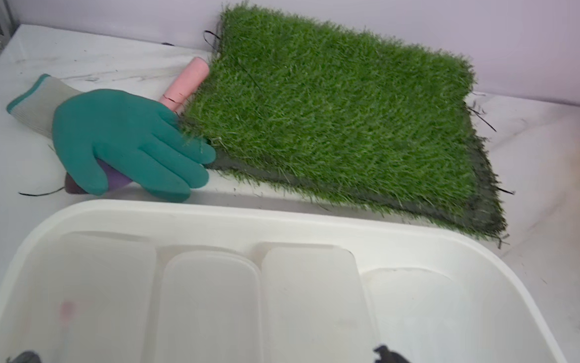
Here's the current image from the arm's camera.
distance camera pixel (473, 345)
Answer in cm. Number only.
29.7
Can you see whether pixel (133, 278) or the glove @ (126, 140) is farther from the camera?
glove @ (126, 140)
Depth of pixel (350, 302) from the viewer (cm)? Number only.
24.9
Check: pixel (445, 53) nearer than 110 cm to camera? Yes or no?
Yes
